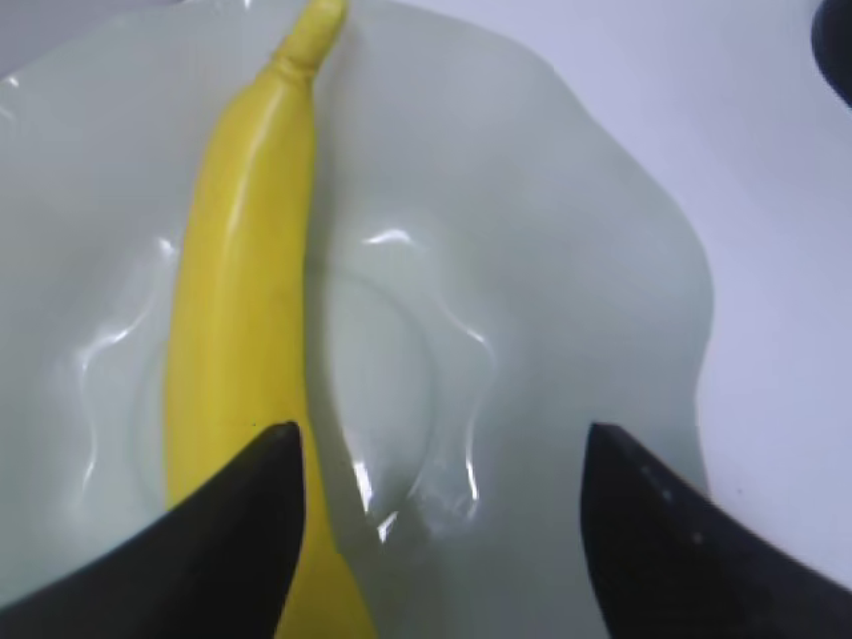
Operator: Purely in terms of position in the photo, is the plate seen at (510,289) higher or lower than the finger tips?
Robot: higher
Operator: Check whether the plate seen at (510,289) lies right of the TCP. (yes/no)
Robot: yes
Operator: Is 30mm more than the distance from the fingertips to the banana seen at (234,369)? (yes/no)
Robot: no
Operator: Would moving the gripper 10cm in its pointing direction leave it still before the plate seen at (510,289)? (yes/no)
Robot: no
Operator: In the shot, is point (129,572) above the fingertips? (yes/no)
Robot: no
